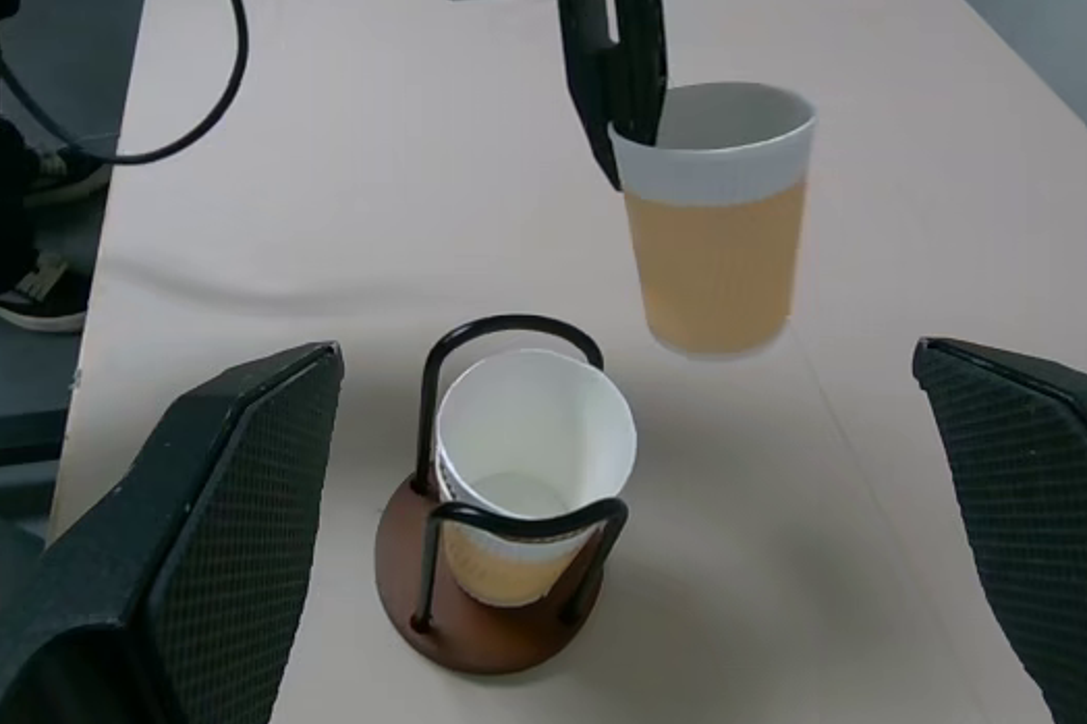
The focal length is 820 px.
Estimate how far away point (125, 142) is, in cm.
50.8
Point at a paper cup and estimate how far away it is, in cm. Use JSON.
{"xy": [716, 216], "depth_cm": 27.3}
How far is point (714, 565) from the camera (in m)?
0.380
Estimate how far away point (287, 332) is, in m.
0.436
